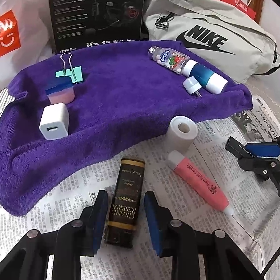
Query: Quick one: depth of the teal binder clip @ (x=69, y=72) in cm?
Result: 19.7
Query: Find the distance between the pink highlighter @ (x=197, y=181) and the camera. I need it in cm.
Result: 12.6
Query: How far does point (x=168, y=34) lie from the point of view of this shot in cm?
Result: 30.2
